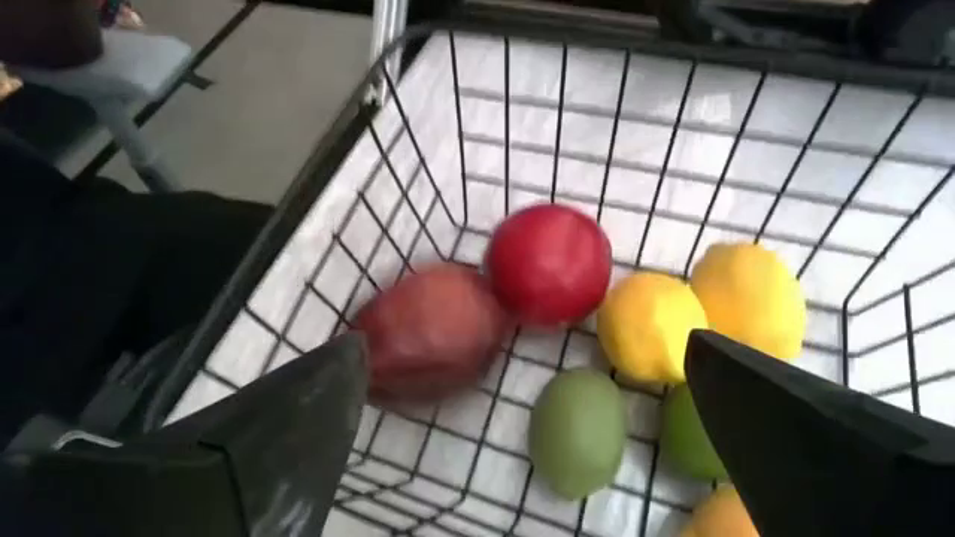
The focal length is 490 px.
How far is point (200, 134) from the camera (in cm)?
137.1
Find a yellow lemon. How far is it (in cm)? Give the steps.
Position in the image: (651, 311)
Edge pixels: (628, 376), (669, 276)
Apparent size = sqrt((669 - 628)^2 + (376 - 276)^2) = 108 px
Physical size: about 5.2 cm
Depth = focal length * physical size / apparent size = 490 * 5.2 / 108 = 23.6 cm
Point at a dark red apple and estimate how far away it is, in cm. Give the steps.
Position in the image: (548, 261)
Edge pixels: (485, 265), (611, 265)
Apparent size = 611 - 485 = 126 px
Physical size: about 6.3 cm
Depth = focal length * physical size / apparent size = 490 * 6.3 / 126 = 24.5 cm
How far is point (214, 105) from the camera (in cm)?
143.0
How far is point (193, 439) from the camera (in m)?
0.06
